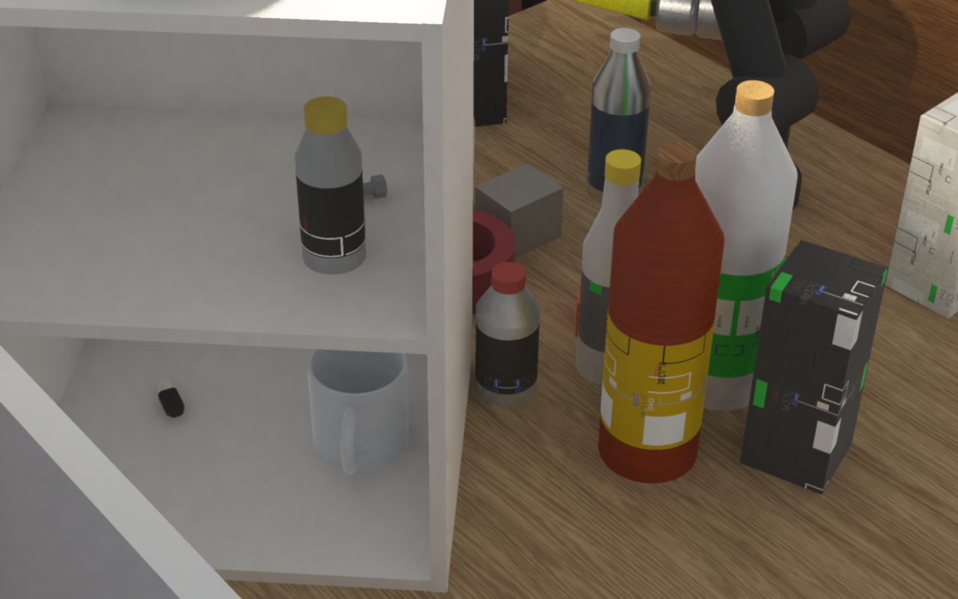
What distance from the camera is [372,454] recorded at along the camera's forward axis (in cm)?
135.6

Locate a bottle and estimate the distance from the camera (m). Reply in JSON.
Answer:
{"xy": [752, 230], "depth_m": 1.322}

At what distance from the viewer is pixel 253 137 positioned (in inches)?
51.96

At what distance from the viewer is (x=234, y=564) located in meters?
1.28

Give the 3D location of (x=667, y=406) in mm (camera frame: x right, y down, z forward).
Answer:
(157, 89, 1320)

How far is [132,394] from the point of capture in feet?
4.73

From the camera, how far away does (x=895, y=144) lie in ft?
6.45

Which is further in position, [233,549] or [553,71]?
[553,71]

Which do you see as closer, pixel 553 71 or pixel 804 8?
pixel 804 8

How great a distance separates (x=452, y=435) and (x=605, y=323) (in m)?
0.24

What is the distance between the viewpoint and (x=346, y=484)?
1.35 metres

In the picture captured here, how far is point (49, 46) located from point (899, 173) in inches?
36.63

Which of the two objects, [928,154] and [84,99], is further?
[928,154]

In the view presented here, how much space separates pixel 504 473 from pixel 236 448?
0.770ft

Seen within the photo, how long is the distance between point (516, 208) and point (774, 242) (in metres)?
0.33

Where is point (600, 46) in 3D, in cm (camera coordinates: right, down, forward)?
(15.1, -31.4, 197.4)

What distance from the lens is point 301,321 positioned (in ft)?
3.71

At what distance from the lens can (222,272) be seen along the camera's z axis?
1.17 m
